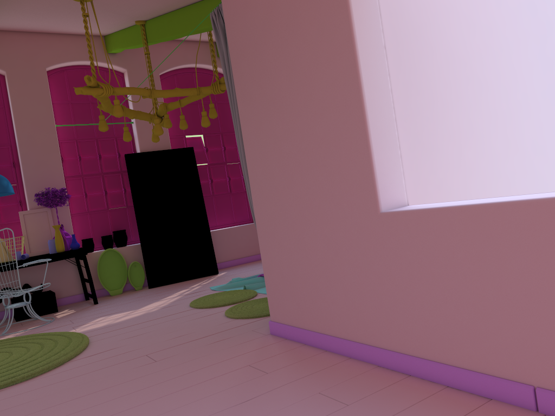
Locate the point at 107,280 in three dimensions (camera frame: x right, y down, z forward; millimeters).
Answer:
(-2670, 1046, 7527)

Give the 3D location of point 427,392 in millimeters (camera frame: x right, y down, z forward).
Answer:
(766, 911, 2447)

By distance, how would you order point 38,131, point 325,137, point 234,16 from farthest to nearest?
point 38,131 > point 234,16 > point 325,137

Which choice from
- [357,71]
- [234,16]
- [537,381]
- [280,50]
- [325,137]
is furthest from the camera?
[234,16]

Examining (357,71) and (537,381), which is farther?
(357,71)

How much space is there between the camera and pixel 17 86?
23.2ft

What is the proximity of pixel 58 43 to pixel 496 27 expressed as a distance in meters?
6.42

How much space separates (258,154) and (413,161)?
124 centimetres

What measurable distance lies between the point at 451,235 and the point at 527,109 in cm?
201

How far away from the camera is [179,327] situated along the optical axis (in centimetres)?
466

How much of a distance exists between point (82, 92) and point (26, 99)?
318cm

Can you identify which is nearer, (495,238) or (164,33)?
(495,238)

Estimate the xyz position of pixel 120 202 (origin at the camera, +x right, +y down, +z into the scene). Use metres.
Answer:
(-2.61, -0.18, 7.98)

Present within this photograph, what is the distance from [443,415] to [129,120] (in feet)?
23.7

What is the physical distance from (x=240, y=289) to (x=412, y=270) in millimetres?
3742

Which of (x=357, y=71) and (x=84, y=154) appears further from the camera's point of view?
(x=84, y=154)

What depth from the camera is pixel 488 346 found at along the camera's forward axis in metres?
2.26

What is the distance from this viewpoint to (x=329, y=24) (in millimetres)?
2849

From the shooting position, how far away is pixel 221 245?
8.70 m

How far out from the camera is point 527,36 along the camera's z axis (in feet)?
12.5

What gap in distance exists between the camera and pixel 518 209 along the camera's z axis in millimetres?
2044

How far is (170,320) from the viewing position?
5058mm

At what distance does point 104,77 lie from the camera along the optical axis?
797 centimetres
